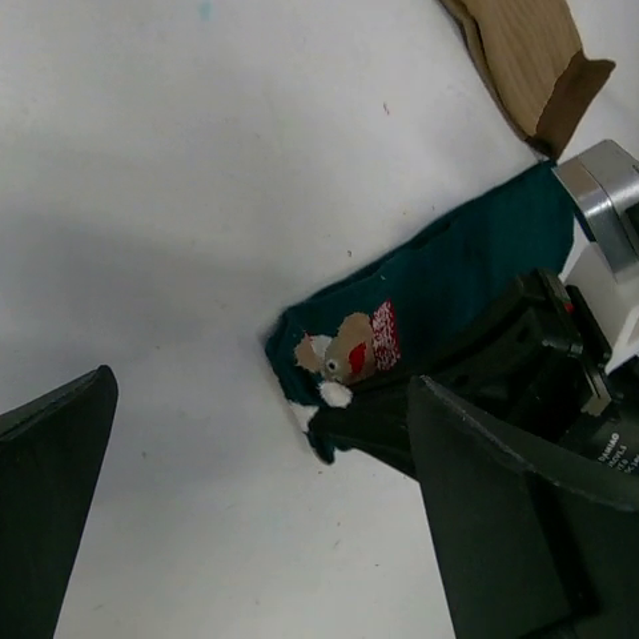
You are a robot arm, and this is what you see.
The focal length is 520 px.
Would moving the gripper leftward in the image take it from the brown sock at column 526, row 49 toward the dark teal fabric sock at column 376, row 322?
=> yes
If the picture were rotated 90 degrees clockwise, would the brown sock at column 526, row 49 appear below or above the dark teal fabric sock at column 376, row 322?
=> below
